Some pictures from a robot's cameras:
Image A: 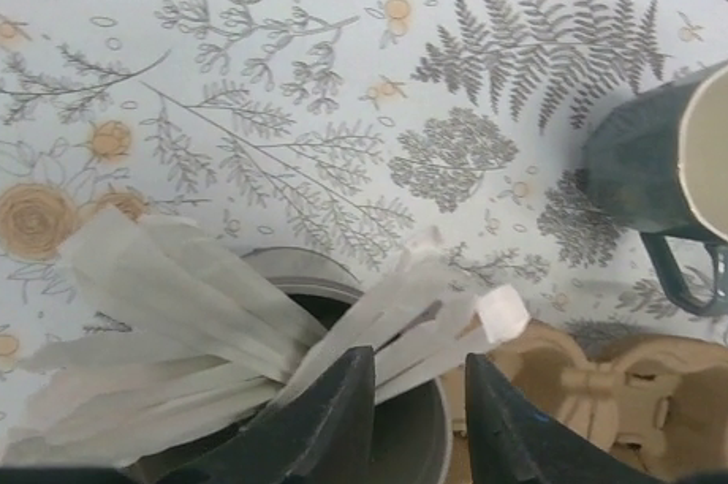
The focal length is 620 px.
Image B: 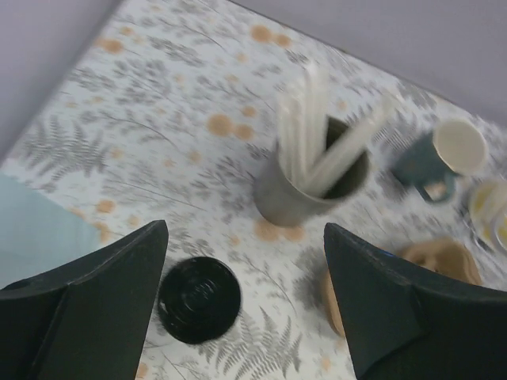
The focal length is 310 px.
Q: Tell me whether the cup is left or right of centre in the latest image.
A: Right.
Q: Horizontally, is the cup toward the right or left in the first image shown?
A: Right.
